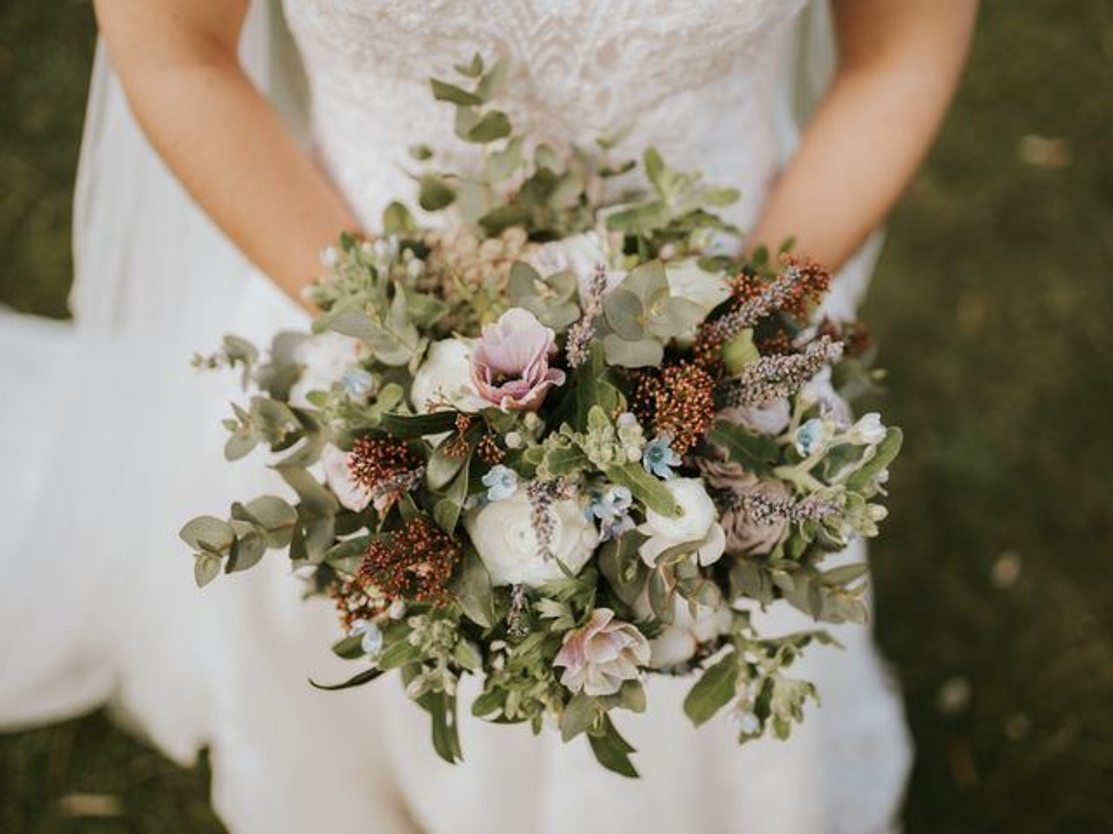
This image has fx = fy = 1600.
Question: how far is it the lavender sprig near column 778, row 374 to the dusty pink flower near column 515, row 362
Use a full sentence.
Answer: Between the lavender sprig near column 778, row 374 and the dusty pink flower near column 515, row 362, the distance is 125 millimetres.

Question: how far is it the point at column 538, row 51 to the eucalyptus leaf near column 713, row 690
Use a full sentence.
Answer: Between the point at column 538, row 51 and the eucalyptus leaf near column 713, row 690, the distance is 385 millimetres.

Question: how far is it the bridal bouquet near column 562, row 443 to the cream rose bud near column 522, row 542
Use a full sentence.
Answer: Between the bridal bouquet near column 562, row 443 and the cream rose bud near column 522, row 542, the distance is 50 millimetres.

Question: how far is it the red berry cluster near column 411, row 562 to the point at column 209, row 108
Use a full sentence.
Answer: Between the red berry cluster near column 411, row 562 and the point at column 209, row 108, the distance is 364 millimetres.

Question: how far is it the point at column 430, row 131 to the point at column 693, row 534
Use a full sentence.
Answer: Between the point at column 430, row 131 and the point at column 693, row 534, the distance is 380 millimetres.

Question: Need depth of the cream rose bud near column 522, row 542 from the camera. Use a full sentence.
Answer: Measured from the camera, the cream rose bud near column 522, row 542 is 739 millimetres away.

